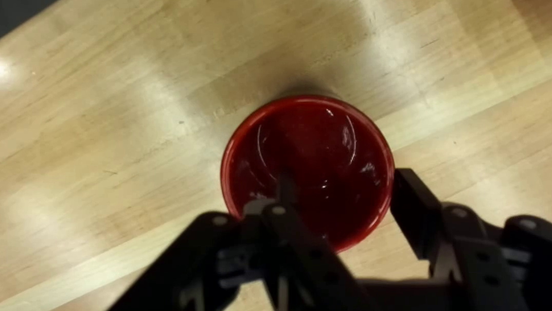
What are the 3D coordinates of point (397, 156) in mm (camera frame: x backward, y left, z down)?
(-272, -88, 1)

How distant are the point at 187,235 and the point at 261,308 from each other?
0.236 m

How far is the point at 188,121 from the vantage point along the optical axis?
277 millimetres

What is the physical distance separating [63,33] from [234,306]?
0.816 ft

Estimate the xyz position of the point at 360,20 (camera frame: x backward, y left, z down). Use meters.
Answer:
(-0.247, -0.056, -0.089)

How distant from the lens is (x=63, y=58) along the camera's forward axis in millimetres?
271

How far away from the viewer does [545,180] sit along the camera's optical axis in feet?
0.882

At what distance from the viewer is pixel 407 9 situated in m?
0.243

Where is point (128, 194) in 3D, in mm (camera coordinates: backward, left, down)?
(-298, 116, 31)

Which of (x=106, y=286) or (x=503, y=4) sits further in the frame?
(x=106, y=286)

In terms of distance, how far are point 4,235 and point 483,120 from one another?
1.267 feet

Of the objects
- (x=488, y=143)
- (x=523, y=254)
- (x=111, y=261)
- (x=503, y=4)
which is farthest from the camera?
(x=111, y=261)

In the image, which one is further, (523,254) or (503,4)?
(503,4)

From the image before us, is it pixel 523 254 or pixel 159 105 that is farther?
pixel 159 105

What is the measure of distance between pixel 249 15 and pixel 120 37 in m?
0.092

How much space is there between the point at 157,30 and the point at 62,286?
0.770ft

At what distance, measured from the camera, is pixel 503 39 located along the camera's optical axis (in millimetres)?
243

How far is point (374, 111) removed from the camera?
0.264 m

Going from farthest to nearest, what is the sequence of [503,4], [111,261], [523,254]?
1. [111,261]
2. [503,4]
3. [523,254]

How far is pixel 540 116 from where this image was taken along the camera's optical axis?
0.255 m

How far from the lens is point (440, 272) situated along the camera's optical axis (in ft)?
0.393

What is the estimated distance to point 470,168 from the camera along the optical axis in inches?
10.64

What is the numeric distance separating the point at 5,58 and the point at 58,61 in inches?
1.57
